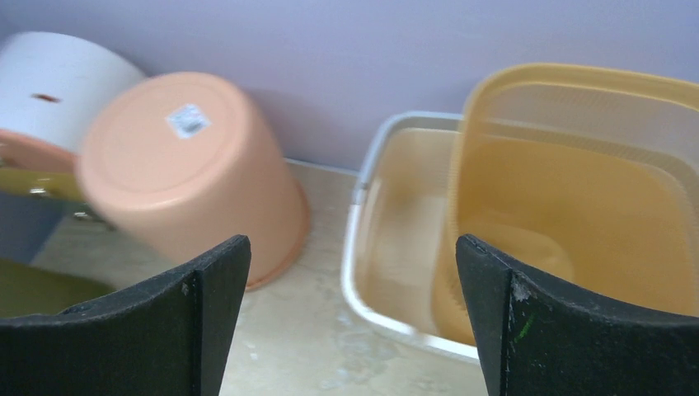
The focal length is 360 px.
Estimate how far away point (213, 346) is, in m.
0.108
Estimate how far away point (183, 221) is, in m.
0.359
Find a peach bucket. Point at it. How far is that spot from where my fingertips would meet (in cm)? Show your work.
Where the fingertips would meet: at (352, 240), depth ~ 15.0 cm
Peach bucket: at (181, 165), depth ~ 36.4 cm
Forward = object depth - fingertip depth = 36.4 - 15.0 = 21.4 cm
Right of the fingertips ~ -17.8 cm
Down from the fingertips ~ -5.4 cm
Total distance = sqrt(forward**2 + right**2 + down**2) = sqrt(21.4**2 + (-17.8)**2 + (-5.4)**2) = 28.4 cm
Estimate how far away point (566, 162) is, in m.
0.421
